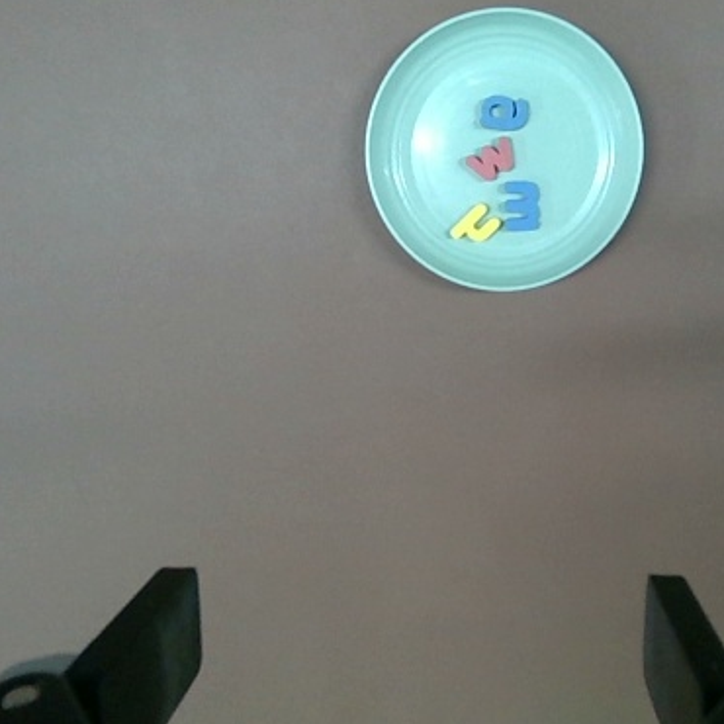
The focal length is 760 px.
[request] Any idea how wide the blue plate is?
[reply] About 199 millimeters
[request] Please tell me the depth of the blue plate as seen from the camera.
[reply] About 561 millimeters
